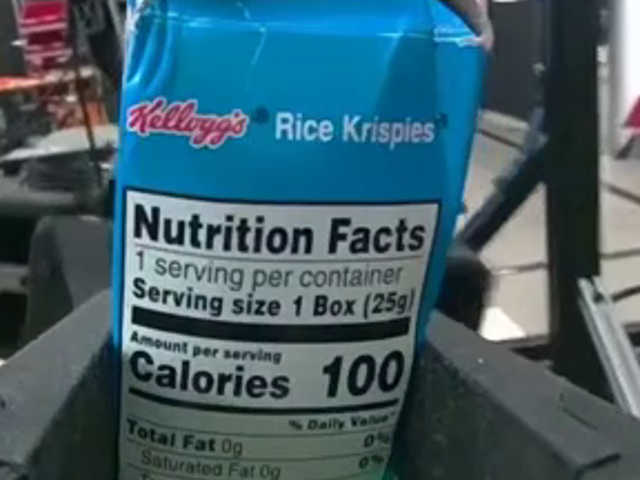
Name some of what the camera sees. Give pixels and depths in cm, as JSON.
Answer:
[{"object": "box", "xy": [147, 478], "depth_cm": 9.0}]

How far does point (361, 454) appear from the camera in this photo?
9.3 cm

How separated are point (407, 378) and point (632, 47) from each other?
4.608 m

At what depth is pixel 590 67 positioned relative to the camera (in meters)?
0.623

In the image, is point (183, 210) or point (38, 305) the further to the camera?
point (38, 305)

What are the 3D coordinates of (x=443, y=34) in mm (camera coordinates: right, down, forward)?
(13, -22, 79)

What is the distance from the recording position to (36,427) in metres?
0.062

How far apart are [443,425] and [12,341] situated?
0.211 m

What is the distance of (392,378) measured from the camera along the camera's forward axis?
9.0 cm

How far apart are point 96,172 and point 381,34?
107.9cm

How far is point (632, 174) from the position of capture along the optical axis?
4.233 m

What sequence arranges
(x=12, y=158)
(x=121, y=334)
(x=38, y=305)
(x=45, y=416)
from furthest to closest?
1. (x=12, y=158)
2. (x=38, y=305)
3. (x=121, y=334)
4. (x=45, y=416)

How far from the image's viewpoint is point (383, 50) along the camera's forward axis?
0.077 metres

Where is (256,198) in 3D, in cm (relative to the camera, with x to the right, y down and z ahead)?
(-0.7, -0.4, 7.8)

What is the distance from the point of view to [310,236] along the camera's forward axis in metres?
0.081

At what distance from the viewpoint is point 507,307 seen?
286.4 cm

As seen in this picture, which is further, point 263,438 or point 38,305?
point 38,305

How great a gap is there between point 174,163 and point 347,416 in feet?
0.123
